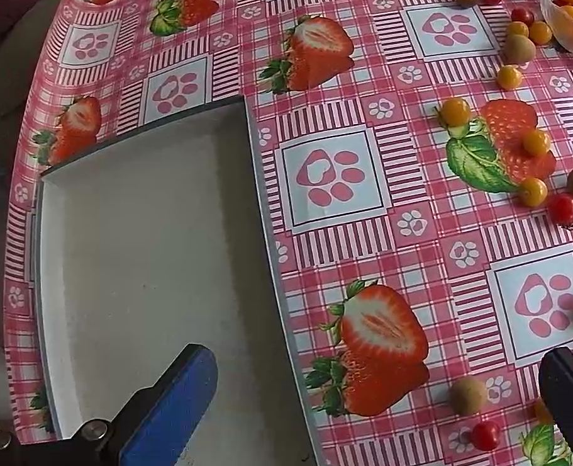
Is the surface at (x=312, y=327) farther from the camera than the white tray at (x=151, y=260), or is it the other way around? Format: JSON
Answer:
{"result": "white tray at (x=151, y=260)"}
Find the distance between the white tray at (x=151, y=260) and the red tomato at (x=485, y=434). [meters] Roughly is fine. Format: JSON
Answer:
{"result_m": 0.27}
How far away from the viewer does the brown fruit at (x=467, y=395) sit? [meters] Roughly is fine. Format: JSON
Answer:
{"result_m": 0.20}
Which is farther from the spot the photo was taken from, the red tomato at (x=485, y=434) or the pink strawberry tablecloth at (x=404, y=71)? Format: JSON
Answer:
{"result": "pink strawberry tablecloth"}
